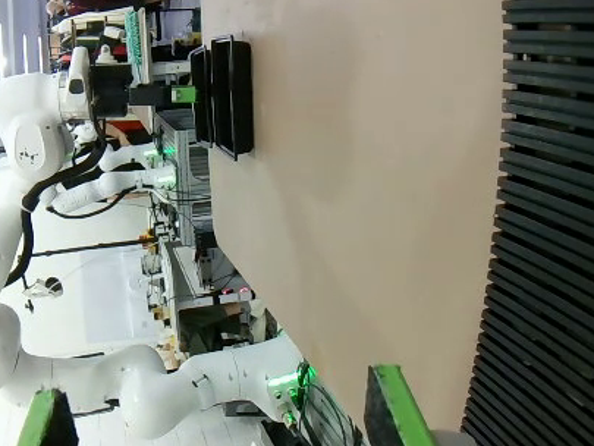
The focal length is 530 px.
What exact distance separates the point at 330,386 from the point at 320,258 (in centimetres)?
15.4

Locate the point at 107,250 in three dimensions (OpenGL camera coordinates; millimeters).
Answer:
(-1064, -148, -2868)

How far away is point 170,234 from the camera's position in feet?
9.530

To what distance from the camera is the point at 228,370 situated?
105.7cm

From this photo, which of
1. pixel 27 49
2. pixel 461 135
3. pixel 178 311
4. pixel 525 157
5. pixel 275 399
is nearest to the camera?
pixel 525 157

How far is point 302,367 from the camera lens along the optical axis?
106.2 cm

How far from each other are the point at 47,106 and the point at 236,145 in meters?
0.304

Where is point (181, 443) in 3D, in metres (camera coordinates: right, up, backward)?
(-0.747, -1.458, -3.247)

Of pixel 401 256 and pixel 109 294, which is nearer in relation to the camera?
pixel 401 256

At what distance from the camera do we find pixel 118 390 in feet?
3.578

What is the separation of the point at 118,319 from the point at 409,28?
262.3cm

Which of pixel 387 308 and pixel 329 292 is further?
pixel 329 292

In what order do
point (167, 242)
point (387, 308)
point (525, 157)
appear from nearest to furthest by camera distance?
point (525, 157), point (387, 308), point (167, 242)

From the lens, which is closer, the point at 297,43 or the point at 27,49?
the point at 297,43

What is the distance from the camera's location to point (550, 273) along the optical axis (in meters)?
0.252

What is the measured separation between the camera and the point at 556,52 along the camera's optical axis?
0.742 feet

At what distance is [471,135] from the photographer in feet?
1.083

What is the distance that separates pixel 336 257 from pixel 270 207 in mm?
223

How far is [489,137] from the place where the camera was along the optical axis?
0.314 m

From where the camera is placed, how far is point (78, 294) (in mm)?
2843

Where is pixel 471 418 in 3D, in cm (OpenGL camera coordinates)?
(11.6, -12.6, -32.0)

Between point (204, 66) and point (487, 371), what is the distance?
725 millimetres

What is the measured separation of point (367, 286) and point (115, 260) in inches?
101.98
